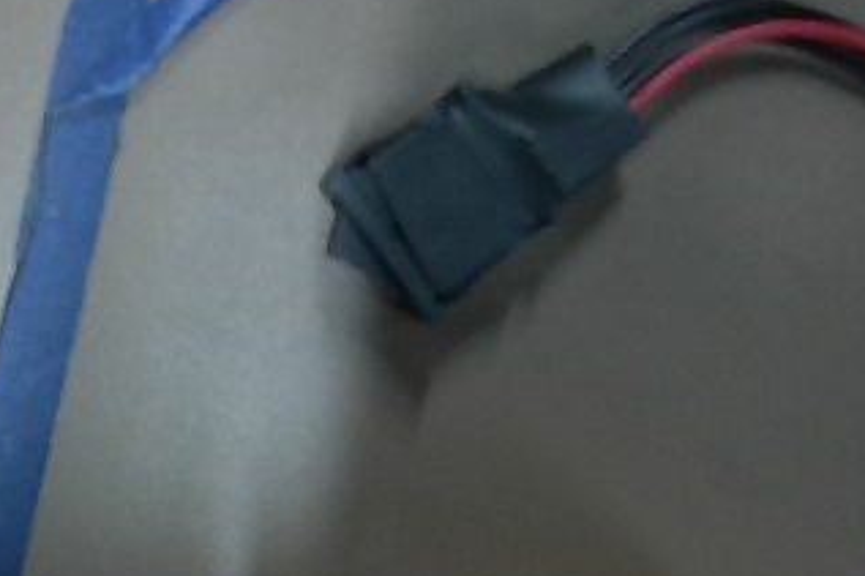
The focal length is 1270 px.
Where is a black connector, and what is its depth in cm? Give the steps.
Pixel: (440, 200)
Edges: (357, 266), (601, 60)
Size in the image = sqrt((601 - 357)^2 + (266 - 60)^2) = 319 px
True size ≈ 3.8 cm
Distance from the camera = focal length * true size / size in the image = 1270 * 3.8 / 319 = 15.1 cm
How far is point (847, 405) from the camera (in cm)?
16.3
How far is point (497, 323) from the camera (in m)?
0.162
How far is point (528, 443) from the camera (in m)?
0.163
